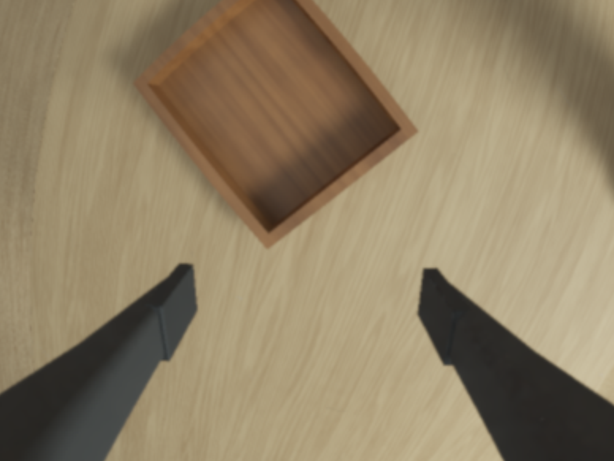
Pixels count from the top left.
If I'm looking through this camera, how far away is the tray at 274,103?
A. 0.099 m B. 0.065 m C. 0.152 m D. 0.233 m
D
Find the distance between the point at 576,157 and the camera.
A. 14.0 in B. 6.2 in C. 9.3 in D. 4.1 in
C
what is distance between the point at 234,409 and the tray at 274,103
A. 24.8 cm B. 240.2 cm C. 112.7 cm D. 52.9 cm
A
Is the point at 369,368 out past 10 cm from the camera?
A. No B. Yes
B
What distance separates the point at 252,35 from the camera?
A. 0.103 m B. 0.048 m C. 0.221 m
C
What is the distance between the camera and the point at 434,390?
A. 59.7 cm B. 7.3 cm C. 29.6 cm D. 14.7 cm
C
